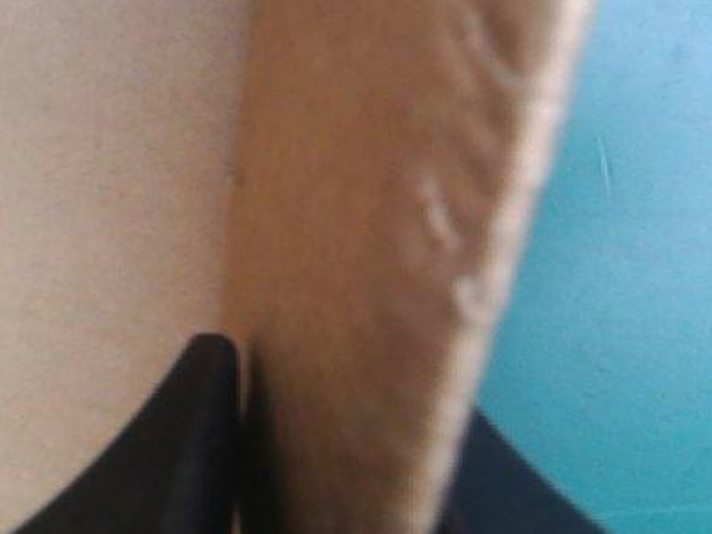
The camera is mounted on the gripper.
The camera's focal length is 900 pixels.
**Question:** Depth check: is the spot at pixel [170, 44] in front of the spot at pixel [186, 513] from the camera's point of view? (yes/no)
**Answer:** no

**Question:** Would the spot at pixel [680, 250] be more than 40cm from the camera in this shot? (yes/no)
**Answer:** no

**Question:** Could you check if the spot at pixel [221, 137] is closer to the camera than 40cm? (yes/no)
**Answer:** yes

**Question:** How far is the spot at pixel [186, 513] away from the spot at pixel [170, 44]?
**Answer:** about 9.5cm

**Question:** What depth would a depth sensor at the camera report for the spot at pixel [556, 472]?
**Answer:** about 18.3cm

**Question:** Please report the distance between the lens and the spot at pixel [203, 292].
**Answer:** about 17.1cm

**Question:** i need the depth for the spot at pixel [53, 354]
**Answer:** about 17.9cm

